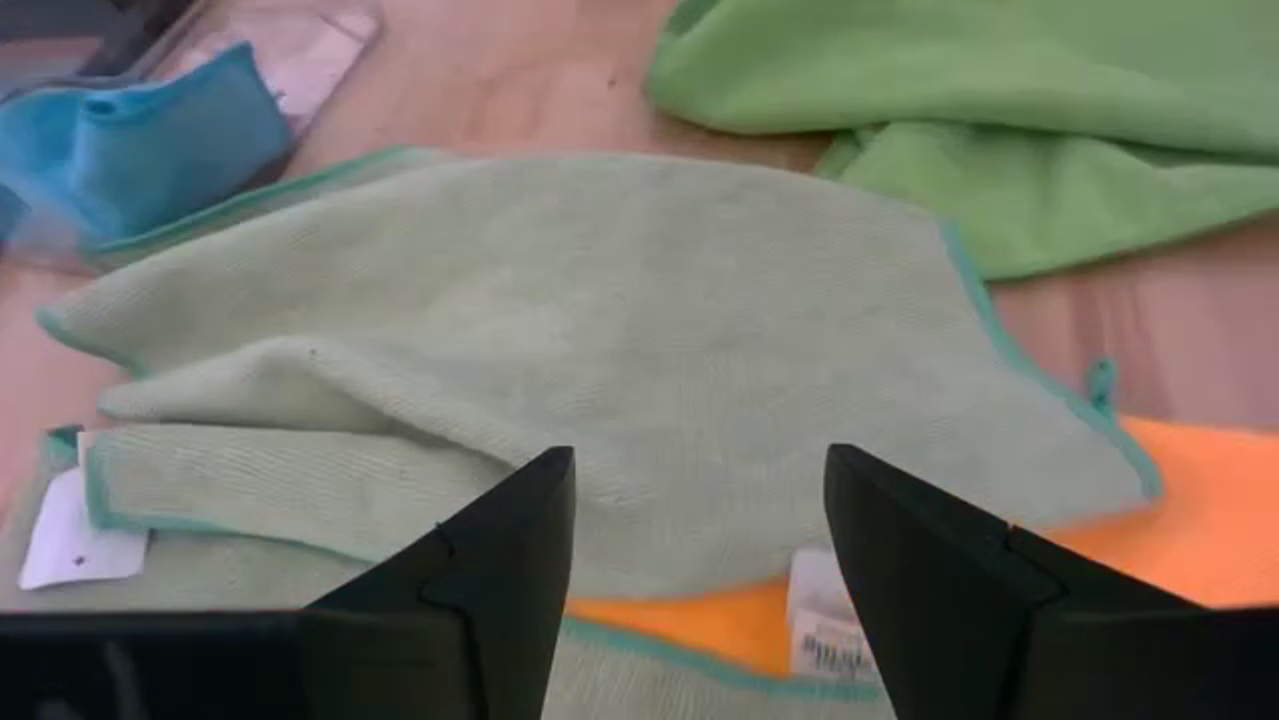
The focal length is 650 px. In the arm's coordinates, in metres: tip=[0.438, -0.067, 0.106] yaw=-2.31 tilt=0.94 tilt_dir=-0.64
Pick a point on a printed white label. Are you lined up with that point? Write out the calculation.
Printed white label: at (824, 639)
Spot straight below the gripper: (724, 611)
Offset right in the image: about 0.026 m
Offset up in the image: about -0.010 m
Image right, in the arm's axes = (cos(yaw), sin(yaw)) = (cos(-2.31), sin(-2.31)) = (-0.674, -0.739)
Image up, in the arm's axes = (-sin(yaw), cos(yaw)) = (0.739, -0.674)
Move = offset right * image right + offset up * image up = 0.026 * (-0.674, -0.739) + (-0.010) * (0.739, -0.674) = (-0.025, -0.012) m
Goal = tip + move = (0.438, -0.067) + (-0.025, -0.012) = (0.413, -0.079) m
Distance to move = sqrt((-0.025)^2 + (-0.012)^2) = 0.028 m
Lined up (within 0.02 m)? 0.028 >= 0.02, so no
